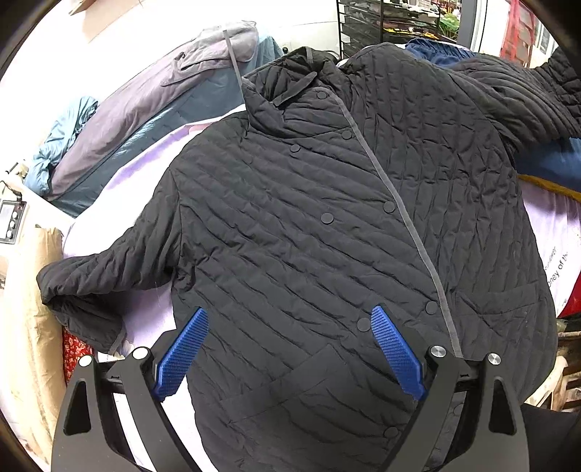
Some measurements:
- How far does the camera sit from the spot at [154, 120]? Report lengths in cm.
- 58.9 cm
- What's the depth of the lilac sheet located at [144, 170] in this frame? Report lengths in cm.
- 36.8 cm
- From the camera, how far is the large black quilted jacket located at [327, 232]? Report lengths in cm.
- 24.1 cm
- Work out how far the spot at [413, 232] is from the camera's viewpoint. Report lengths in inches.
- 8.0 in
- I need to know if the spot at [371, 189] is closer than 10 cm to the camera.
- No
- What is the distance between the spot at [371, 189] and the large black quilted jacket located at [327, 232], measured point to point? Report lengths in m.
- 0.068 m
